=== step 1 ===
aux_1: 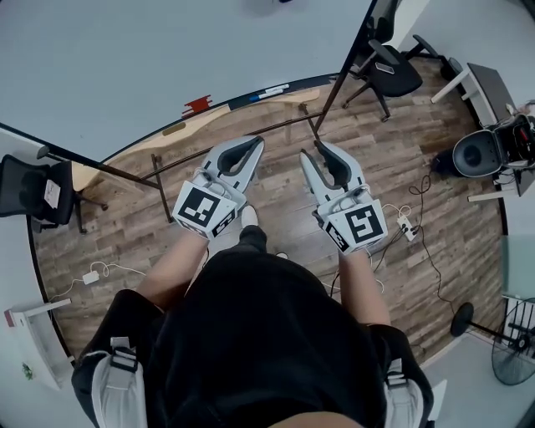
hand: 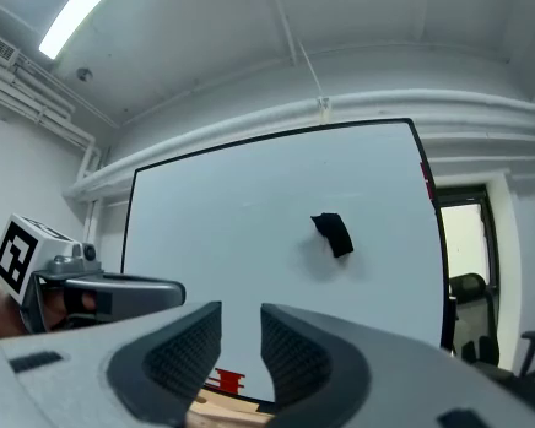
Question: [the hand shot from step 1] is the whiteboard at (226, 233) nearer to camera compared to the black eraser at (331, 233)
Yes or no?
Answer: no

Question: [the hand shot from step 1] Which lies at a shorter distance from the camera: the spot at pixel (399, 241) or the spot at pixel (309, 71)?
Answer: the spot at pixel (399, 241)

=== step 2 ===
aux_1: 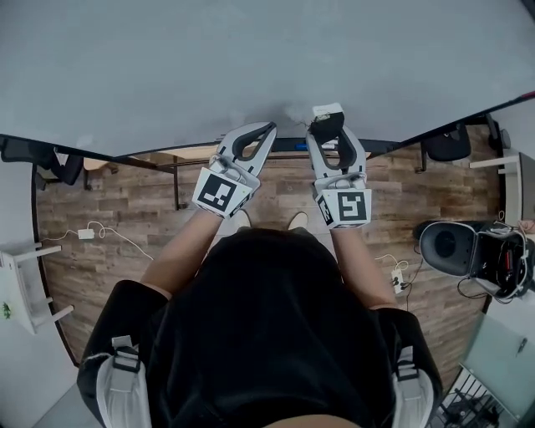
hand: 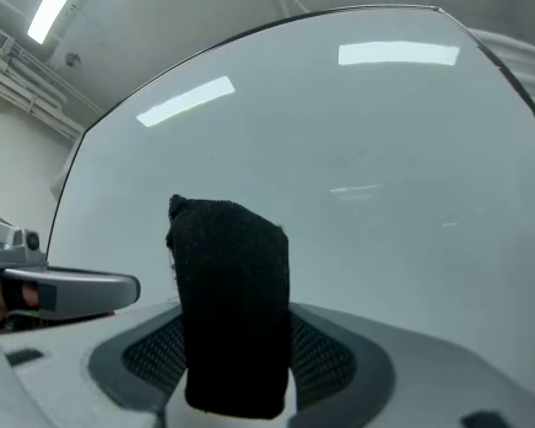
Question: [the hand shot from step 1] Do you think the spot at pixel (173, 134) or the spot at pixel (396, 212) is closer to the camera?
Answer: the spot at pixel (396, 212)

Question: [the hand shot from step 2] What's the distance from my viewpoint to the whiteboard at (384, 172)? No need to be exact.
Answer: 0.17 meters

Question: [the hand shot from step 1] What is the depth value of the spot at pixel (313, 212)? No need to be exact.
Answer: 0.56 meters

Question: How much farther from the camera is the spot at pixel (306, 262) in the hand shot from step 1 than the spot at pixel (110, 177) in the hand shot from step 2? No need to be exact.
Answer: 0.21 meters

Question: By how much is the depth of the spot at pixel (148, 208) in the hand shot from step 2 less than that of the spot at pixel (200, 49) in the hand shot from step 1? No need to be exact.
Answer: 1.12 meters

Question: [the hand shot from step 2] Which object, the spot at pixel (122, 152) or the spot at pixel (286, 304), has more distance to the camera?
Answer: the spot at pixel (122, 152)

